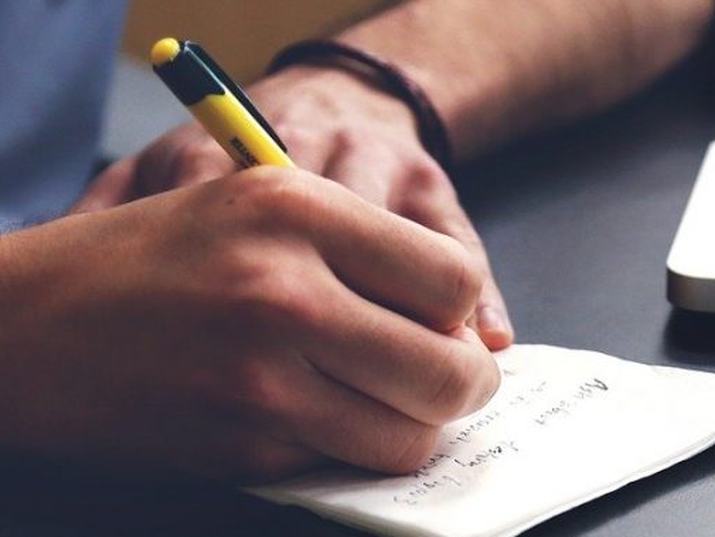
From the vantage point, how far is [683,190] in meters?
0.68

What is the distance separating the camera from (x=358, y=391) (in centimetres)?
43

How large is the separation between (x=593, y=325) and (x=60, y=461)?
202mm

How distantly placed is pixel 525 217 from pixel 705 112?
0.57ft

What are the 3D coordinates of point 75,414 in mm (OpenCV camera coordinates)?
(-80, 42, 436)

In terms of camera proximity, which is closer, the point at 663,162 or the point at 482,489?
the point at 482,489

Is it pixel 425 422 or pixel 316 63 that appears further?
pixel 316 63

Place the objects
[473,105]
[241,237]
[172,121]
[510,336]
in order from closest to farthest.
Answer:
[241,237], [510,336], [473,105], [172,121]

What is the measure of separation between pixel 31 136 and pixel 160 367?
0.52 meters

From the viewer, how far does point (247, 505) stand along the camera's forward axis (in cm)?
43

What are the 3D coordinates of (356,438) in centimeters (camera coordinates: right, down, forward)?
(0, 5, 43)

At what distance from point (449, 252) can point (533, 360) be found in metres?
0.09

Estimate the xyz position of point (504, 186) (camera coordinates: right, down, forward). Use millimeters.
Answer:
(67, -38, 700)

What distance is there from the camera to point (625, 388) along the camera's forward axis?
1.58ft

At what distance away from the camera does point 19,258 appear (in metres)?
0.45

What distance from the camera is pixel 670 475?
44 centimetres

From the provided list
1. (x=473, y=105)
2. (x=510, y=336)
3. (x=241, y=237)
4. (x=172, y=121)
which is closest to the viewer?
(x=241, y=237)

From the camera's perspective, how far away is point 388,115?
26.8 inches

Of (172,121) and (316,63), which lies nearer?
(316,63)

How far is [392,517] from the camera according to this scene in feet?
1.35

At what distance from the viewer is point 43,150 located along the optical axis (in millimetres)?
926

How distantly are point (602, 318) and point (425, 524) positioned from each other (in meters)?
0.17

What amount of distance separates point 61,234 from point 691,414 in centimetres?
20
